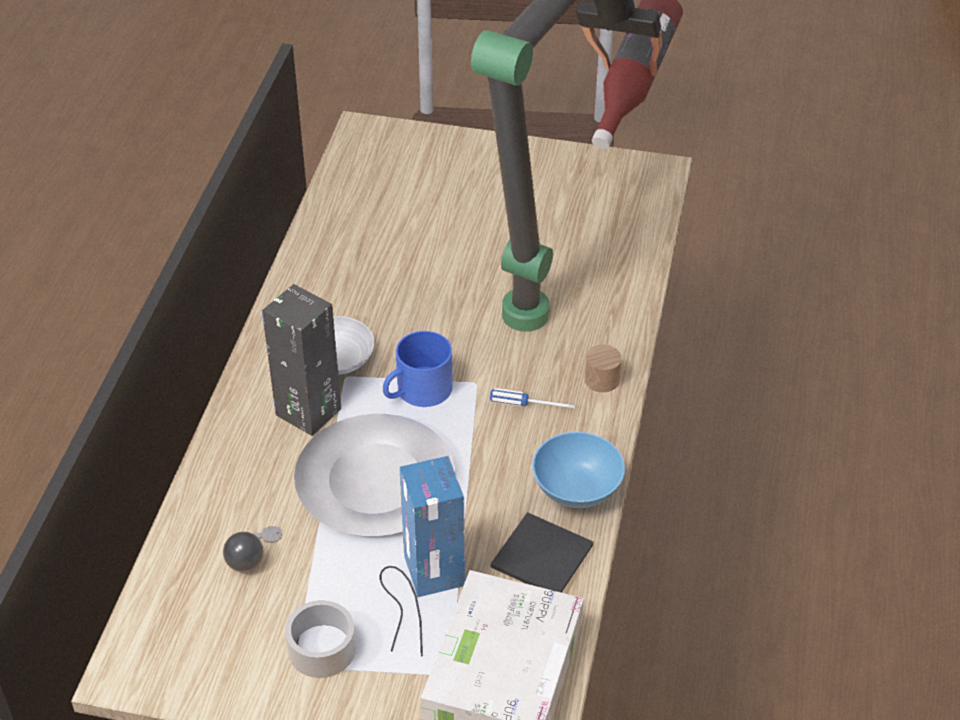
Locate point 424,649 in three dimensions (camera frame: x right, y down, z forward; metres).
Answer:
(-0.074, 0.388, 2.141)

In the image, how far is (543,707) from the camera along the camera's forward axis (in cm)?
201.4

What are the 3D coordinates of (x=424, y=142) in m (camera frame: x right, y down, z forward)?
(-0.101, -0.397, 2.917)

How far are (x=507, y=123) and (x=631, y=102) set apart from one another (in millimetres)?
486

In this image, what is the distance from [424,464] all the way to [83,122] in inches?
96.11

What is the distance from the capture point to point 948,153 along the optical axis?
4132 millimetres

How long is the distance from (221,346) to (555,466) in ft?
2.370

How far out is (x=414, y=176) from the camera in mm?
2848

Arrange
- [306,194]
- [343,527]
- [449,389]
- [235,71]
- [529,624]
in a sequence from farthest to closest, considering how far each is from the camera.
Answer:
[235,71] → [306,194] → [449,389] → [343,527] → [529,624]

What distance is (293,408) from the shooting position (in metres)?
2.392

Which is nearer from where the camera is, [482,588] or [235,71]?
[482,588]

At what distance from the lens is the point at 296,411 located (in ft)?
7.847

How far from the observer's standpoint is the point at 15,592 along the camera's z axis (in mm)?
2078

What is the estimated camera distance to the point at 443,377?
2.422 m

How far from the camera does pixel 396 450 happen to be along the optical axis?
238.4cm

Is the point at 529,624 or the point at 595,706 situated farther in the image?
the point at 595,706

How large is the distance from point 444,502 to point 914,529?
4.995ft
